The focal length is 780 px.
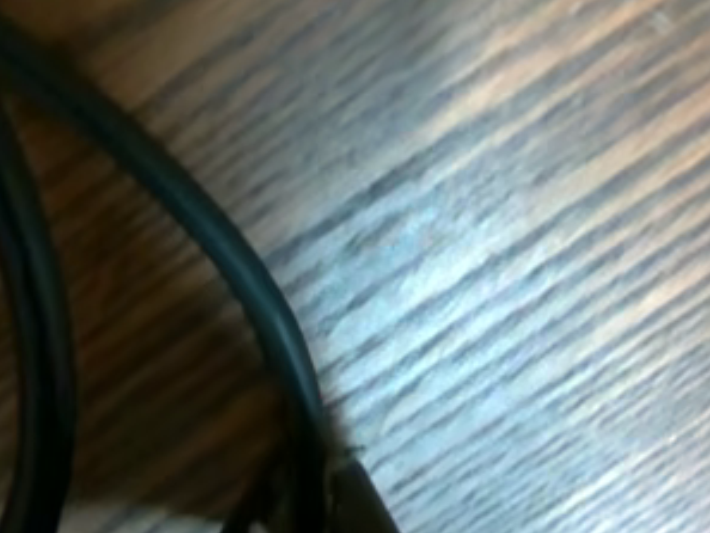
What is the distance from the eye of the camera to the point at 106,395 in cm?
8.5

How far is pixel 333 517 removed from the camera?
0.252 ft

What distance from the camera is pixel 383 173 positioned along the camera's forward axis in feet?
0.271

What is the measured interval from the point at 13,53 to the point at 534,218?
5.7cm

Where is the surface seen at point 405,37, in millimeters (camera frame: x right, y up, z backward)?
(5, 23, -77)

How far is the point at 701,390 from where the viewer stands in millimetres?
109

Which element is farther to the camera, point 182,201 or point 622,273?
point 622,273

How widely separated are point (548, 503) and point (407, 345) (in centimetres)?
3.6

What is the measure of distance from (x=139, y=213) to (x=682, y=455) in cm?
8.3

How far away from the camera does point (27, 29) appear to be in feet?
0.221

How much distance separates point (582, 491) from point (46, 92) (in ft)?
0.286

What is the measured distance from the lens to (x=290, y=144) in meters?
0.078

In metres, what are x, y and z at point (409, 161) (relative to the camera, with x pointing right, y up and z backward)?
(0.006, 0.011, -0.083)

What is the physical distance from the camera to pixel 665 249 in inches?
3.81

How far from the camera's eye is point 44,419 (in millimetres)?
80

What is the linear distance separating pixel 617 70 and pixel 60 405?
69 mm

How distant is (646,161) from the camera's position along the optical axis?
9.1 cm

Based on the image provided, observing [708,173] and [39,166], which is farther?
[708,173]

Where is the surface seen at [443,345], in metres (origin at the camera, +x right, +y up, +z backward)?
(0.010, -0.009, -0.094)

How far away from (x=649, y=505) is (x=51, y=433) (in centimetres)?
8.4
